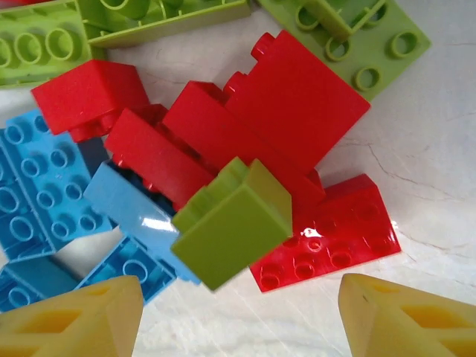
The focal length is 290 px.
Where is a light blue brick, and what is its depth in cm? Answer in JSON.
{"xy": [113, 196], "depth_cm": 12.0}
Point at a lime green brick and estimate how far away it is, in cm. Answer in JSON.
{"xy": [239, 217], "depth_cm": 7.9}
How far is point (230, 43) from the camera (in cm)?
12.5
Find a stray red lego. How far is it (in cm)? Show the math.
Location: (82, 102)
Endpoints: (47, 122), (138, 77)
Apparent size = sqrt((138 - 47)^2 + (122 - 77)^2) = 102 px
Physical size: about 4.3 cm
Distance = focal length * physical size / apparent size = 290 * 4.3 / 102 = 12.2 cm
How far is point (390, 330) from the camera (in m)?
0.06
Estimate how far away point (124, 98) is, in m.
0.12
